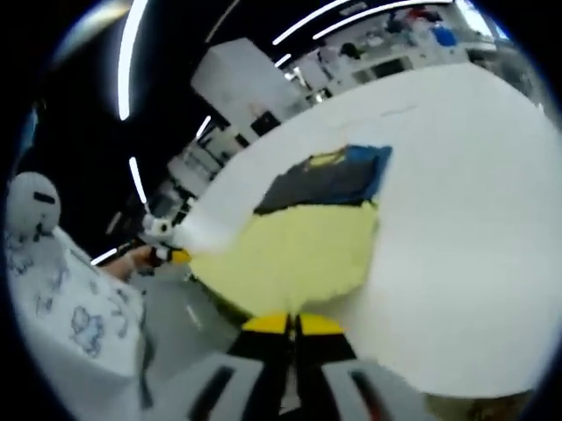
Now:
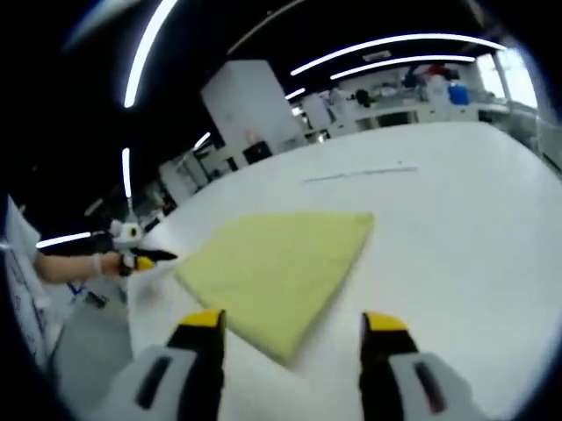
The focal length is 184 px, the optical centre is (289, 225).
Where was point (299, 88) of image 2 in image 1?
[284, 54]
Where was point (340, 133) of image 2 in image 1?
[340, 89]
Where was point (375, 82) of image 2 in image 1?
[359, 33]
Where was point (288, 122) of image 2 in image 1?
[287, 88]
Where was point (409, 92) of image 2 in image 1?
[395, 38]
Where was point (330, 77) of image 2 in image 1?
[313, 38]
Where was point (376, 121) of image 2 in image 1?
[372, 72]
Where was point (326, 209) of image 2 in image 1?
[363, 141]
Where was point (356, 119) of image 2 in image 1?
[352, 73]
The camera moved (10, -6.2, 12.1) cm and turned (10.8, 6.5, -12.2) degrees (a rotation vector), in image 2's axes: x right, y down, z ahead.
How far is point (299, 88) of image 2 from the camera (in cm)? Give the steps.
In image 1: (284, 54)
Lens distortion: too large to triangulate
Depth by eye ~ 455.4 cm
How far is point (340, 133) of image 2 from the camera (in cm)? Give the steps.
In image 1: (340, 89)
Lens distortion: too large to triangulate
Depth by eye ~ 208.9 cm
